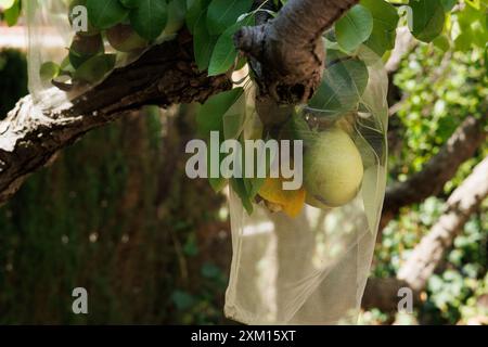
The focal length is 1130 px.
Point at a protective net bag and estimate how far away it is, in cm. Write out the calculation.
Position in the image: (320, 213)
Opposite edges: (274, 323), (363, 48)
Size in the image = √((363 − 274)² + (323 − 48)²) = 289 px
Physical size ≈ 30.6 cm
Distance = focal length × physical size / size in the image = 1130 × 30.6 / 289 = 119.6 cm
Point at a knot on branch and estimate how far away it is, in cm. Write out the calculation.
Position in the image: (282, 64)
Opposite edges: (239, 30), (316, 89)
Size in the image = √((316 − 239)² + (89 − 30)²) = 97 px
Physical size ≈ 8.9 cm
Distance = focal length × physical size / size in the image = 1130 × 8.9 / 97 = 103.7 cm
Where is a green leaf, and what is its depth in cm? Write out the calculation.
Position in the image: (341, 88)
Opposite edges: (319, 114), (362, 62)
Size in the image = √((362 − 319)² + (114 − 62)²) = 67 px
Physical size ≈ 6.8 cm
Distance = focal length × physical size / size in the image = 1130 × 6.8 / 67 = 114.7 cm
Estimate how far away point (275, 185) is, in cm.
113.6
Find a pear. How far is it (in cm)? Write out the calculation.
Position in the image: (332, 169)
Opposite edges: (330, 206), (334, 128)
Size in the image = √((334 − 330)² + (206 − 128)²) = 78 px
Physical size ≈ 7.7 cm
Distance = focal length × physical size / size in the image = 1130 × 7.7 / 78 = 111.6 cm
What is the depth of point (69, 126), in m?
1.455
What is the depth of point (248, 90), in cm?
117.5
